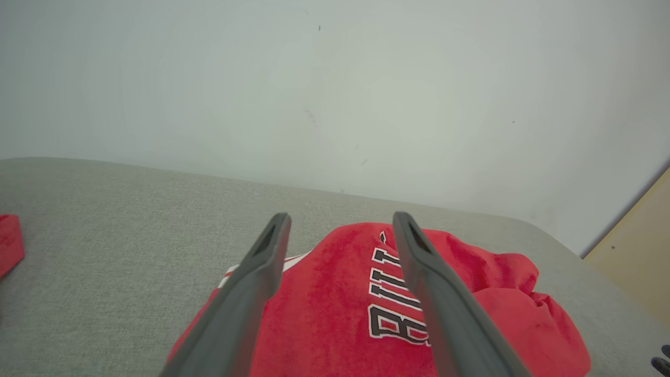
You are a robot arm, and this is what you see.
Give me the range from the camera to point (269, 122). About 21.1 inches from the camera.
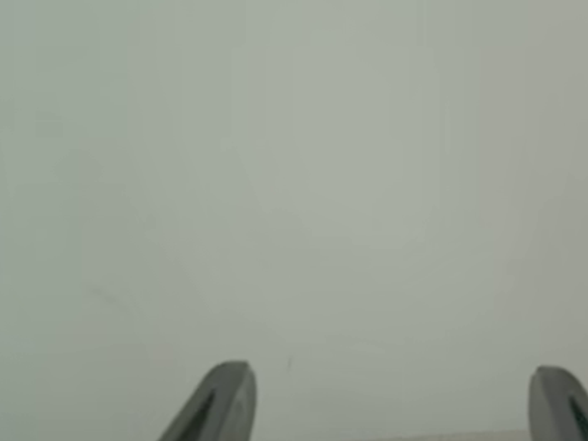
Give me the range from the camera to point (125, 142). About 25.2 inches from the camera.
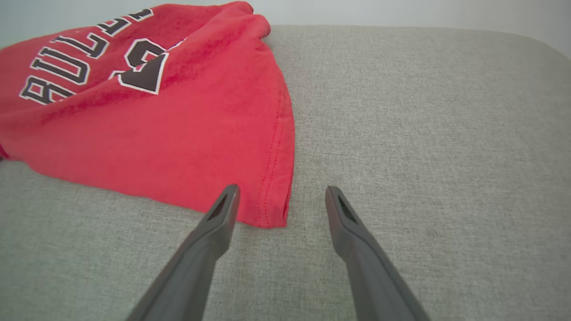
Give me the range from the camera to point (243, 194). About 5.5 inches from the camera.
